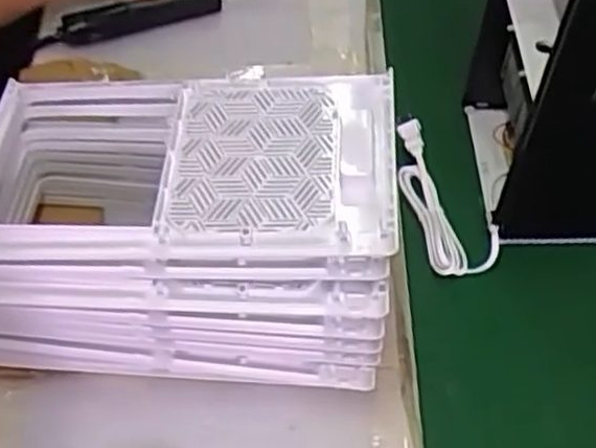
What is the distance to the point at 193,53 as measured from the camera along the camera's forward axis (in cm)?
103.2

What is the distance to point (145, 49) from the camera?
1020 mm

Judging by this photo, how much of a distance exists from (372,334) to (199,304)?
0.464 ft

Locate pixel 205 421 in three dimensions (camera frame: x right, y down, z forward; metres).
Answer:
(-0.083, 0.177, 0.731)

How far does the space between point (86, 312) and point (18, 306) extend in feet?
0.178

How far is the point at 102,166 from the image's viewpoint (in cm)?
78.5

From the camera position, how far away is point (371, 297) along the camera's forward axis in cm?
63.5

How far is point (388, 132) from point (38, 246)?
0.968 feet

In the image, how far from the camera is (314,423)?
0.725m

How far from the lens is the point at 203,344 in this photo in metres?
0.687

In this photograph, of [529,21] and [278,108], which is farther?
[529,21]

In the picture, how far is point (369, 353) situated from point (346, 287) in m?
0.074

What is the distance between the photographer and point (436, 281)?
848 mm

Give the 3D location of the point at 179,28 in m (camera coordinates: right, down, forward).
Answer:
(-0.149, -0.246, 1.029)

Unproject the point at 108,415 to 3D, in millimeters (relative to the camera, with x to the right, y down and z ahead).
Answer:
(-172, 173, 741)

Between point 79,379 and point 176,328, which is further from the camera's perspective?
point 79,379

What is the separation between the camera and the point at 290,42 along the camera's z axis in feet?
3.489

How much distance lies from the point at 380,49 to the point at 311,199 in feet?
1.567

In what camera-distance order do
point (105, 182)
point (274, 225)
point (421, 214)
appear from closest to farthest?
point (274, 225)
point (105, 182)
point (421, 214)

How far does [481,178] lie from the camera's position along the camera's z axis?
3.073ft

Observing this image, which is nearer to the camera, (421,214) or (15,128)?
(15,128)

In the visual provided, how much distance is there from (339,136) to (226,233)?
13.1 centimetres

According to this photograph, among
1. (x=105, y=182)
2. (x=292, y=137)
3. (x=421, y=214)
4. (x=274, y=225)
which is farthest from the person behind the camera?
(x=421, y=214)
